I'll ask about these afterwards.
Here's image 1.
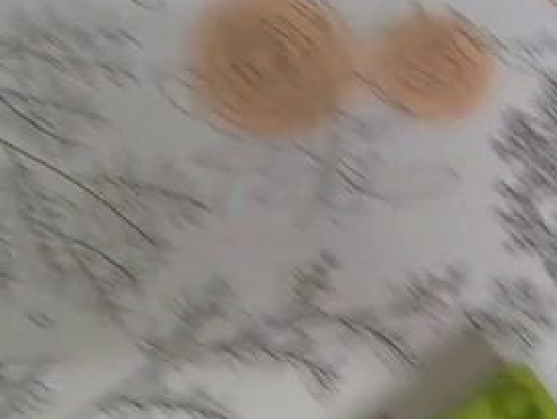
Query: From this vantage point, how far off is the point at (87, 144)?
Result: 19.9 cm
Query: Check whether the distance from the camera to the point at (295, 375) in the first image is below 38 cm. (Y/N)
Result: Y
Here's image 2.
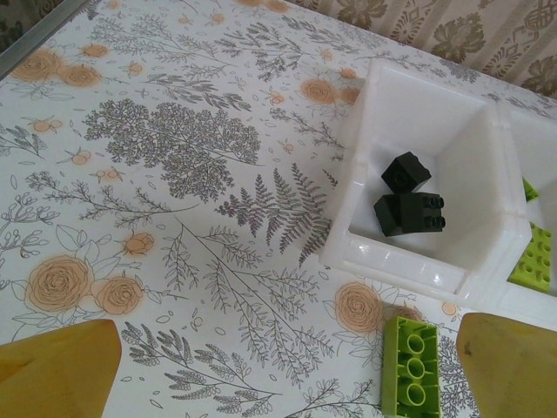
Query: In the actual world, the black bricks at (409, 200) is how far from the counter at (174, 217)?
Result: 18.9 cm
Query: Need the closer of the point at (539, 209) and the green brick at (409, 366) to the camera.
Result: the green brick at (409, 366)
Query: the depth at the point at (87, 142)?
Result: 28.8 cm
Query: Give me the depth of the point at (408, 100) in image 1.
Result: 19.8 cm
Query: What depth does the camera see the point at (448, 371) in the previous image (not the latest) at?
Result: 18.6 cm
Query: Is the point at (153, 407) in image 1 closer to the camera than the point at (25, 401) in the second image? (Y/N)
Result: N
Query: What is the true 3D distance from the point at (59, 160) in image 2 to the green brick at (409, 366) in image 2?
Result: 31.3 cm
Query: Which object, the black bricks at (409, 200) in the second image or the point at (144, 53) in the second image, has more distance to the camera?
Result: the point at (144, 53) in the second image
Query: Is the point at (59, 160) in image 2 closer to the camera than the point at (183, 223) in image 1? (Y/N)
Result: N
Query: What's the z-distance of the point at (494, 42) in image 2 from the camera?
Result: 44.6 cm
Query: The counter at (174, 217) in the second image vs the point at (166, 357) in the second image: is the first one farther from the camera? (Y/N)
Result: Y
